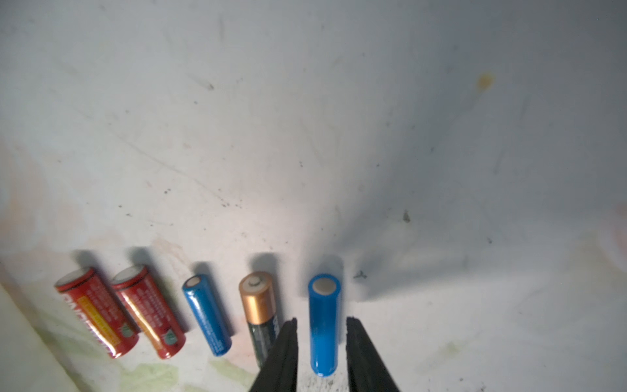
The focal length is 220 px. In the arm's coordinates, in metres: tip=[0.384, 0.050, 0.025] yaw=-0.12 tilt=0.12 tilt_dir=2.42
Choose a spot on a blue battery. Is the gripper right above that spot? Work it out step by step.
Blue battery: pixel (324, 325)
Spot straight below the gripper: (315, 324)
Offset right in the picture ≈ 0.004 m
Offset up in the picture ≈ -0.001 m
Picture right, in the arm's axes = (cos(yaw), sin(yaw)) = (cos(-0.12), sin(-0.12)) = (0.993, -0.120)
Picture up, in the arm's axes = (-sin(yaw), cos(yaw)) = (0.120, 0.993)
Move = offset right × picture right + offset up × picture up = 0.004 × (0.993, -0.120) + (-0.001) × (0.120, 0.993) = (0.004, -0.001) m
New position = tip + move = (0.384, 0.050) + (0.004, -0.001) = (0.388, 0.049) m
Length of the move = √(0.004² + (-0.001)²) = 0.004 m
Lined up (within 0.02 m)? 0.004 < 0.02, so yes
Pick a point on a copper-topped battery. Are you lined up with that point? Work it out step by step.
Copper-topped battery: pixel (259, 305)
Spot straight below the gripper: (315, 324)
Offset right in the picture ≈ -0.024 m
Offset up in the picture ≈ 0.008 m
Picture right, in the arm's axes = (cos(yaw), sin(yaw)) = (cos(-0.12), sin(-0.12)) = (0.993, -0.120)
Picture up, in the arm's axes = (-sin(yaw), cos(yaw)) = (0.120, 0.993)
Move = offset right × picture right + offset up × picture up = -0.024 × (0.993, -0.120) + 0.008 × (0.120, 0.993) = (-0.023, 0.011) m
New position = tip + move = (0.384, 0.050) + (-0.023, 0.011) = (0.361, 0.061) m
Length of the move = √((-0.023)² + 0.011²) = 0.025 m
Lined up (within 0.02 m)? 0.025 ≥ 0.02, so no
